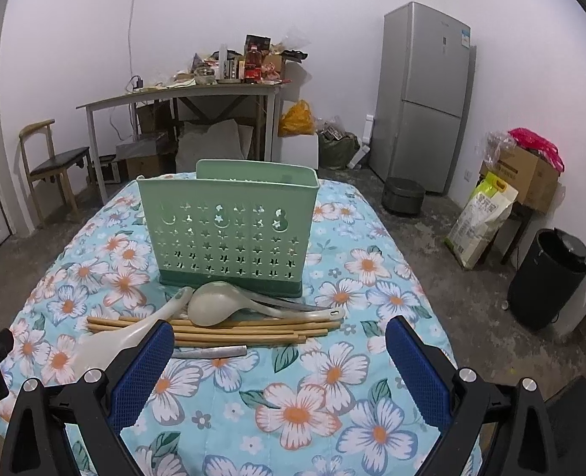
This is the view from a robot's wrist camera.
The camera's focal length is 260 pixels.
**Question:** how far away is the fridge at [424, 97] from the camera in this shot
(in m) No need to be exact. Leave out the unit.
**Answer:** 1.61

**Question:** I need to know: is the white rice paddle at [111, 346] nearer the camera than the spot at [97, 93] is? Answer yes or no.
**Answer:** yes

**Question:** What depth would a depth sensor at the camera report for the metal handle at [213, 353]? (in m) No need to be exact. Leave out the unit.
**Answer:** 0.23

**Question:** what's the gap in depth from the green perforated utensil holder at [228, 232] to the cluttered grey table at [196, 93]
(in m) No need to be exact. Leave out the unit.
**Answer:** 0.82

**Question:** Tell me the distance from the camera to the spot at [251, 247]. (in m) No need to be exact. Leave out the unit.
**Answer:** 0.28

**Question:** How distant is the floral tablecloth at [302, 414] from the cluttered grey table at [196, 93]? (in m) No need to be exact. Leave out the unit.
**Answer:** 1.34

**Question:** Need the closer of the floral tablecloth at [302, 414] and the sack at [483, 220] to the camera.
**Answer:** floral tablecloth

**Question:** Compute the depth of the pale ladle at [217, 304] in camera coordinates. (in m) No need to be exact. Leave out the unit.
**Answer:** 0.25

